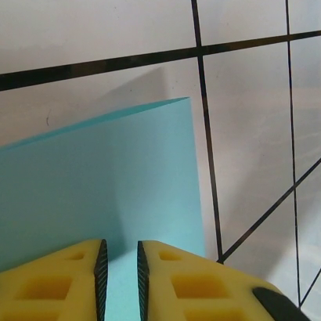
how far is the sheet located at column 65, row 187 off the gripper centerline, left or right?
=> Left by 1.5 cm
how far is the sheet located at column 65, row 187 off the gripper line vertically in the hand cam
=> Up by 2.5 cm
